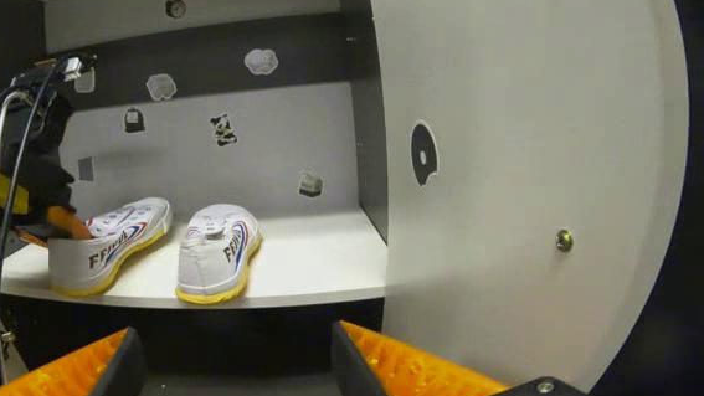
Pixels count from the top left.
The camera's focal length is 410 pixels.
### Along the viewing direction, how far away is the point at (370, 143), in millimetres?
approximately 504mm

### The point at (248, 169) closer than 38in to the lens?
yes

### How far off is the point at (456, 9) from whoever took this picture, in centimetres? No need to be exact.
approximately 17cm

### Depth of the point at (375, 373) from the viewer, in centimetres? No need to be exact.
approximately 12cm

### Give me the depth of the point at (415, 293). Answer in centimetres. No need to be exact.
approximately 30cm

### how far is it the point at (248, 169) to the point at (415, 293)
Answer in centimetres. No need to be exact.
approximately 40cm

